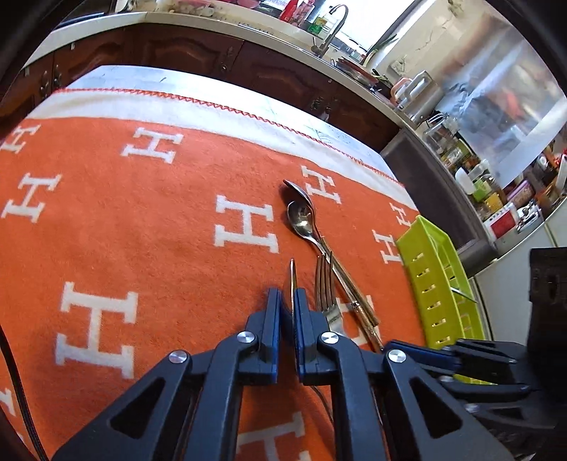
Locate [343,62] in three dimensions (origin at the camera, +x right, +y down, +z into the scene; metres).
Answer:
(0.282, -0.814, 0.720)

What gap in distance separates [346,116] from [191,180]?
821mm

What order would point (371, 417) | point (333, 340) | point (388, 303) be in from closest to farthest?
1. point (371, 417)
2. point (333, 340)
3. point (388, 303)

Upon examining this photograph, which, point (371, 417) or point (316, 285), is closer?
point (371, 417)

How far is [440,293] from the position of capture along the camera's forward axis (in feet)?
0.597

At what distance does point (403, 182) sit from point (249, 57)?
73.7cm

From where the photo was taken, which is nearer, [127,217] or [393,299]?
[127,217]

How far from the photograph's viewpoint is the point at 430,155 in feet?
2.099

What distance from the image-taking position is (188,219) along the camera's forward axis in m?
0.130

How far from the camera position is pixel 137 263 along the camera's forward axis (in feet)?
0.326

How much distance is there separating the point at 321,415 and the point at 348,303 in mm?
86

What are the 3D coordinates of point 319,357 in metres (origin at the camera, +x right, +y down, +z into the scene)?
(0.014, 0.044, 0.073)

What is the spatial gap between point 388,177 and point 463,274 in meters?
0.241

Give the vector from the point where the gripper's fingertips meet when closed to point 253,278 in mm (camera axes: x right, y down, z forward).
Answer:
(-17, -12, 1)

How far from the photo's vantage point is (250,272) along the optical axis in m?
0.132

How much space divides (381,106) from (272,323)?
3.091 ft

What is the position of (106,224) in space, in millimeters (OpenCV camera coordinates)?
(-104, -10, 98)

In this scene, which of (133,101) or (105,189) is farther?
(133,101)

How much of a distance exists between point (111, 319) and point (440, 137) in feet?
3.819

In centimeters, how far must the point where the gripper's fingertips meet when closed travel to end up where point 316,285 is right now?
3.2

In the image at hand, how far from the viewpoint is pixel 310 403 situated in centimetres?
10.1

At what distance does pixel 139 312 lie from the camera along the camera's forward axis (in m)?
0.087

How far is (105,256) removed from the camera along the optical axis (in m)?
0.090

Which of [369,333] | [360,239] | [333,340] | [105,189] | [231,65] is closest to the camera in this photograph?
[333,340]

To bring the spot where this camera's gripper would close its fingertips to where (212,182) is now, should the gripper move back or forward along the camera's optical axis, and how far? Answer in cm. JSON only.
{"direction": "forward", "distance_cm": 2.7}

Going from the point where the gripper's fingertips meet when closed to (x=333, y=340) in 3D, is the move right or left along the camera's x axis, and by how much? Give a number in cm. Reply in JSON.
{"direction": "right", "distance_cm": 2.0}

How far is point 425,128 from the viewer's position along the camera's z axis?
790mm
